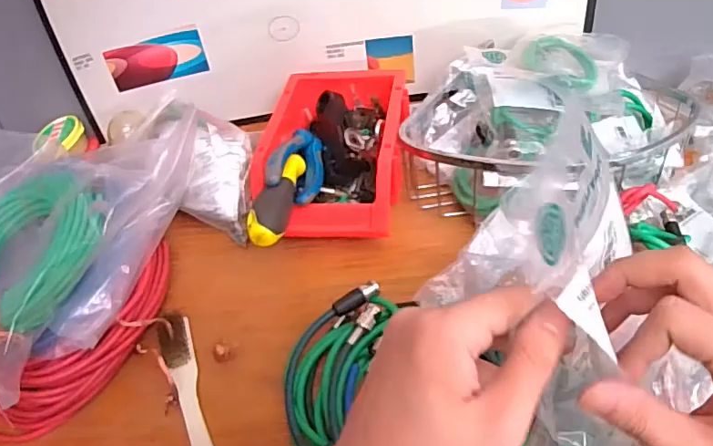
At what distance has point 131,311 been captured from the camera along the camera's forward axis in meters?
0.445

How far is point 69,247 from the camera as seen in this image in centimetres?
41.1

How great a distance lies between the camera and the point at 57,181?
0.468m

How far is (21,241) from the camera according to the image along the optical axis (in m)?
0.430

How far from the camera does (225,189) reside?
0.531m

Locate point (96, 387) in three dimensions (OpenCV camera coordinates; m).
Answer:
(-0.231, 0.132, 0.436)

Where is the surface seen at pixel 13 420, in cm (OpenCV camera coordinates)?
(-32.0, 15.9, 41.6)

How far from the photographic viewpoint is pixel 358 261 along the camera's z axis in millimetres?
499

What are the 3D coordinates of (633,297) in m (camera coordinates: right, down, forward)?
(0.129, 0.032, 0.237)

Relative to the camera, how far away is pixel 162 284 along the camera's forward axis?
493mm

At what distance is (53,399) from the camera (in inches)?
16.43

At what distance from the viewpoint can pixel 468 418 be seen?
0.635 ft
